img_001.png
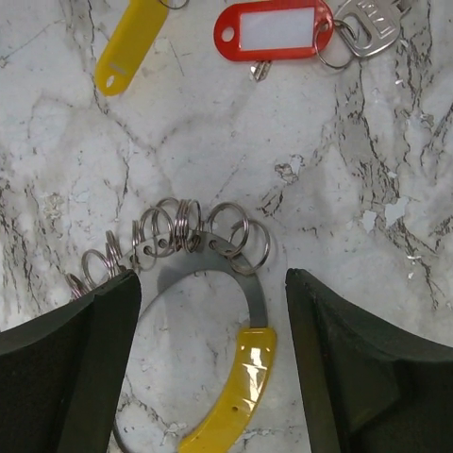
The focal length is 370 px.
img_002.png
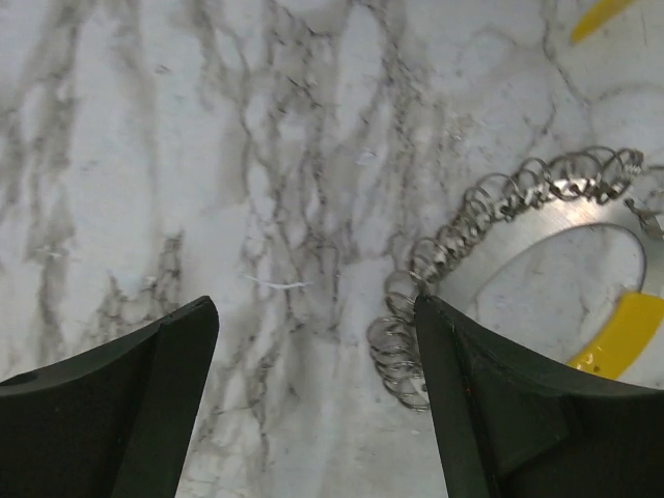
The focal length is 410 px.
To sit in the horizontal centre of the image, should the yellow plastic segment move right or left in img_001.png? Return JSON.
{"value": "right"}

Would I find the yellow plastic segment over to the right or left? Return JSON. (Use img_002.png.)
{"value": "right"}

